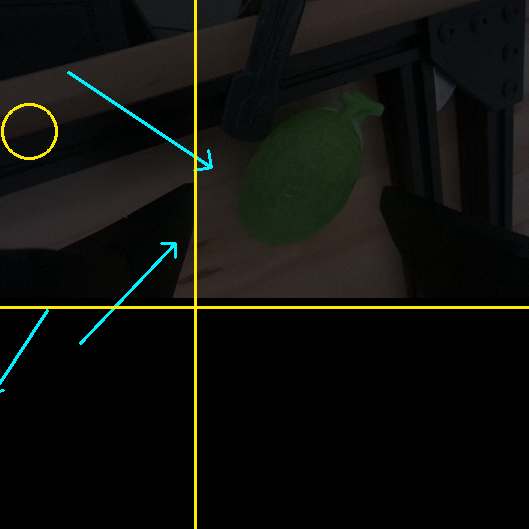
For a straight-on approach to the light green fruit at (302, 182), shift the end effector 0.6 centimetres to the right and 0.2 centimetres up.
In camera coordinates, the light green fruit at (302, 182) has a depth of 11.8 centimetres.
